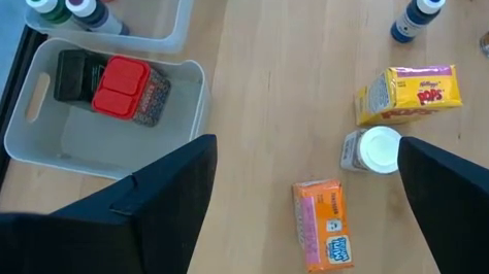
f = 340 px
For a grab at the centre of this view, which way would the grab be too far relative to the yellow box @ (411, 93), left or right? left
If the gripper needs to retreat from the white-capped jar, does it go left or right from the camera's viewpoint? left
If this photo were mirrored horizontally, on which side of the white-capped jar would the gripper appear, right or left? right
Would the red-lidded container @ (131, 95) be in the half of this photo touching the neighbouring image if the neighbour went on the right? no
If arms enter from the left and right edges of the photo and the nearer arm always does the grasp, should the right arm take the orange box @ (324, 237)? yes
